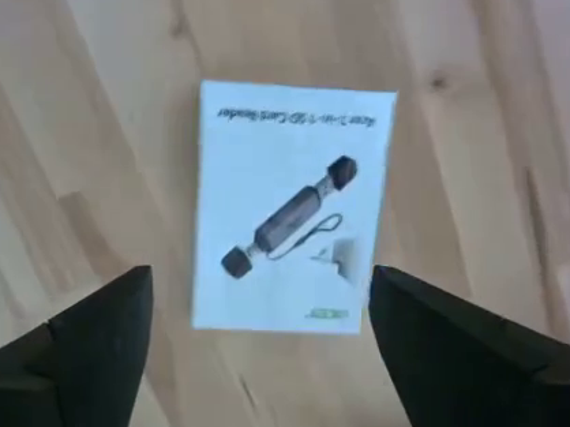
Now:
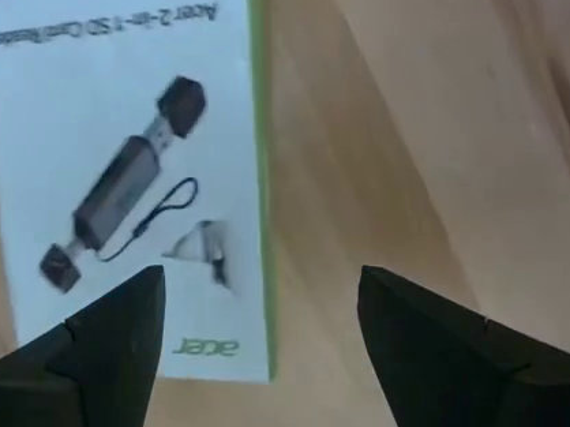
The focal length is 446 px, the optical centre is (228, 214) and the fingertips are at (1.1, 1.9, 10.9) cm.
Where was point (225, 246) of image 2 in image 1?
[348, 255]
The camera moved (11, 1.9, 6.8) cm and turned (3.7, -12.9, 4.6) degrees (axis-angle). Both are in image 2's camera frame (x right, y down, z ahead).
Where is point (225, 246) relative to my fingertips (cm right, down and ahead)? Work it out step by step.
Match in image 1: (348, 255)
Lens distortion: small
Corrected for the turn = (348, 255) rotated by (-3.7, 12.9, -4.6) degrees = (471, 275)
Parallax in x = 471 - 225 = 246 px
Pixels from centre = 471 - 228 = 243 px
Depth = (focal length * move right - pixels from centre * move ahead) / parallax = (446 * 11 - 243 * 6.8) / 246 = (4906 - 1652.4) / 246 = 3253.6 / 246 = 13.2 cm
Right of the camera = (x - centre x) * depth / focal length = (225 - 228) * 13.2 / 446 = -0.1 cm
Down from the camera = (y - centre y) * depth / focal length = (246 - 214) * 13.2 / 446 = 0.9 cm
From the fingertips = (right, down, depth) - fingertips = (-0.1, 0.9, 13.2) - (1.1, 1.9, 10.9) = (-1.2, -1.0, 2.3) cm
Is that point where the fingertips would close? no
